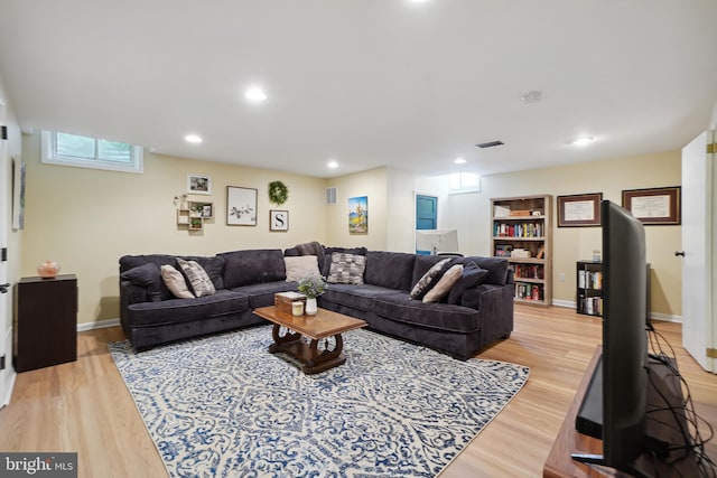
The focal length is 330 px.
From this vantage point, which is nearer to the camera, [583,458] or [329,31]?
[583,458]

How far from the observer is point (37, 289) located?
2848 mm

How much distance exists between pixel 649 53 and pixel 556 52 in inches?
22.4

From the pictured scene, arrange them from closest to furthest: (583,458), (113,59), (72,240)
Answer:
1. (583,458)
2. (113,59)
3. (72,240)

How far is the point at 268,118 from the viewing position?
316cm

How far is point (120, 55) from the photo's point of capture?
81.6 inches

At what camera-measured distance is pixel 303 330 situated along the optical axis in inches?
105

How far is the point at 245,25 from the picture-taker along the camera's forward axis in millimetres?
1791

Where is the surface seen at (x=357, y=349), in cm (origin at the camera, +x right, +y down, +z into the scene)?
(-1, 110, 324)

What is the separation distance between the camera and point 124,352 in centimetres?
321

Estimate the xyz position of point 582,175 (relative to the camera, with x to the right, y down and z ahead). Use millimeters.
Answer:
(3424, -978, 5016)

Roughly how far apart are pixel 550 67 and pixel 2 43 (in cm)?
341

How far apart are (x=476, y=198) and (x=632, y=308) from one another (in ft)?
19.4

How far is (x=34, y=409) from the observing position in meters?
2.17

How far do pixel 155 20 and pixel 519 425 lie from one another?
3.12 meters

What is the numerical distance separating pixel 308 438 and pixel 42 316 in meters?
2.71

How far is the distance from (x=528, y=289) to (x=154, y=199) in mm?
5871

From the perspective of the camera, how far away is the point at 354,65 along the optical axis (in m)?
2.21

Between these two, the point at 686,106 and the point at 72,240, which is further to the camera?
the point at 72,240

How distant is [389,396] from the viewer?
233 centimetres

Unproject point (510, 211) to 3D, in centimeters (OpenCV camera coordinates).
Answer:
(270, -50, 583)

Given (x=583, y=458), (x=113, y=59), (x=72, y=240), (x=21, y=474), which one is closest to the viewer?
(x=583, y=458)

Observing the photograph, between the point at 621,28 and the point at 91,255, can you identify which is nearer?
the point at 621,28
